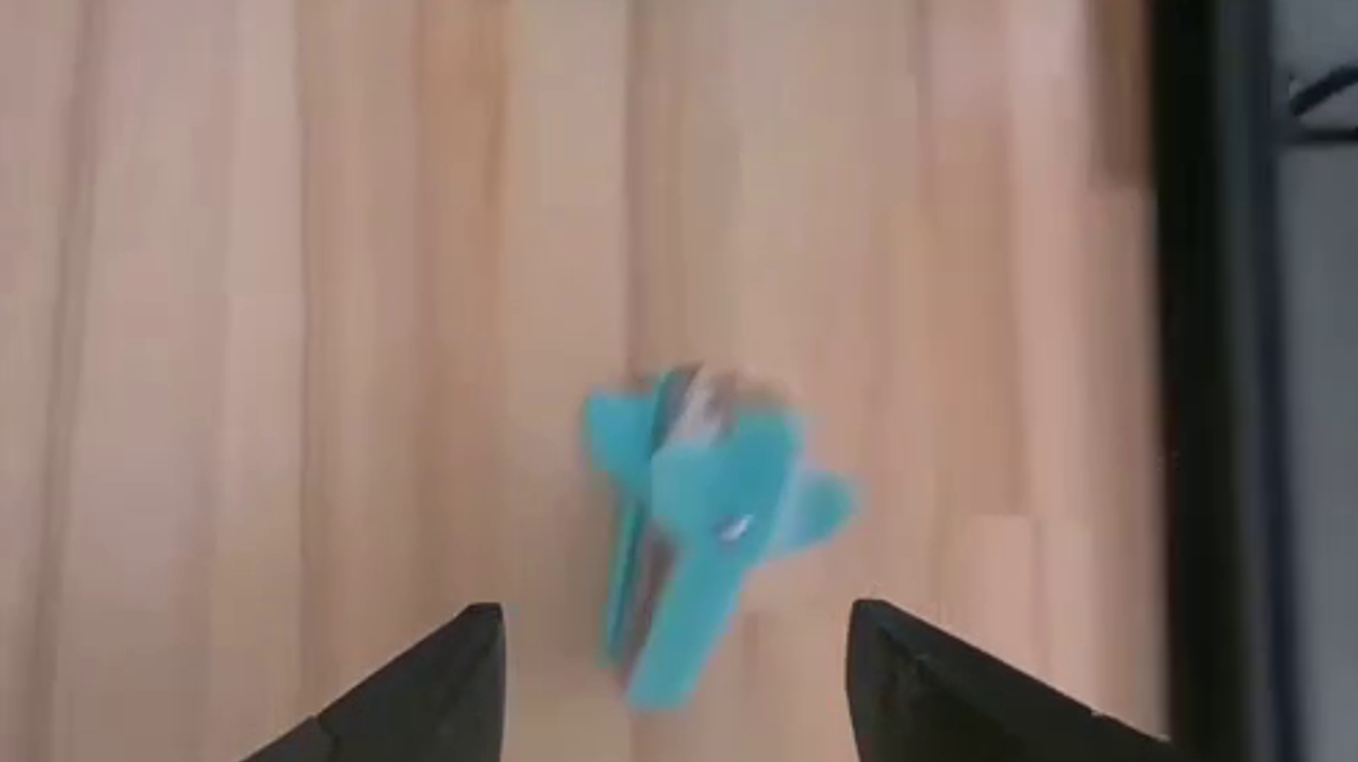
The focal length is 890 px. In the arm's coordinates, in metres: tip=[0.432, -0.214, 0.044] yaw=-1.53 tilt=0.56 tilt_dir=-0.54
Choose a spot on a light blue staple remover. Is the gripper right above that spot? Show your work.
Light blue staple remover: at (696, 441)
Spot straight below the gripper: (567, 619)
Error right in the image ≈ 0.007 m
Error up in the image ≈ 0.026 m
Image right, in the arm's axes = (cos(yaw), sin(yaw)) = (cos(-1.53), sin(-1.53)) = (0.041, -0.999)
Image up, in the arm's axes = (-sin(yaw), cos(yaw)) = (0.999, 0.041)
Move = error right × image right + error up × image up = 0.007 × (0.041, -0.999) + 0.026 × (0.999, 0.041) = (0.026, -0.006) m
Target = tip + move = (0.432, -0.214) + (0.026, -0.006) = (0.458, -0.220) m
Length of the move = √(0.026² + (-0.006)²) = 0.027 m
Lined up (within 0.02 m)? 0.027 ≥ 0.02, so no
